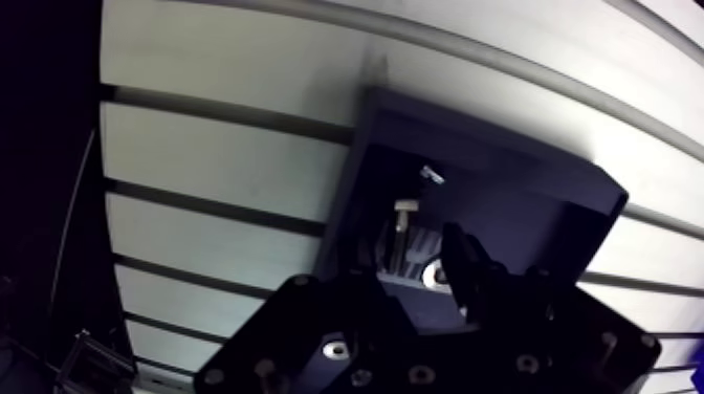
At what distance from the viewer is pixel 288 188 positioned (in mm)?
184

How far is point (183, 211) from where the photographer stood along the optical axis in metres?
0.192

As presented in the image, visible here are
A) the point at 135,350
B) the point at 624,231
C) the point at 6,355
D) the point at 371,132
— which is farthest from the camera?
the point at 6,355

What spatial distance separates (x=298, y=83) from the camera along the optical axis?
15.9 centimetres

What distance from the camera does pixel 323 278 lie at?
0.581ft

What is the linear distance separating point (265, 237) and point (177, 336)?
0.357ft

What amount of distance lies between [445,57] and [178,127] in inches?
4.69

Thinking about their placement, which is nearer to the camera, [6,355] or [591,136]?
[591,136]

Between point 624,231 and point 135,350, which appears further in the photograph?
point 135,350

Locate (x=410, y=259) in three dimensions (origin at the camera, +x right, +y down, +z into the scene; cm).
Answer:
(3.6, 2.8, 19.3)

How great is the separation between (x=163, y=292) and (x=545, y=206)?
0.217 metres

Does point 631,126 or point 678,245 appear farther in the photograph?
point 678,245

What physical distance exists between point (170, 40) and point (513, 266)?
200mm

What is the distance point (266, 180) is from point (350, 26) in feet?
0.255

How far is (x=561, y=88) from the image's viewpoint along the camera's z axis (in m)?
0.160

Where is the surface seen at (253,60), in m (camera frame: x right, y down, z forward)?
(-0.034, -0.057, 0.154)

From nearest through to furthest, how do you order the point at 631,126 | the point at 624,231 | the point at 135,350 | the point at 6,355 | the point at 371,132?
the point at 371,132 < the point at 631,126 < the point at 624,231 < the point at 135,350 < the point at 6,355

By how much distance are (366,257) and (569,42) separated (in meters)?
0.128

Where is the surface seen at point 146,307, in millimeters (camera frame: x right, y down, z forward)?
(-121, 67, 228)

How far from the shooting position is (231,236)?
19.8cm

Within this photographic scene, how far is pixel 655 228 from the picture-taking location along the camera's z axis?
0.193 metres

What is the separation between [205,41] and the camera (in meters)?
0.150

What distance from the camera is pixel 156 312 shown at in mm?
230
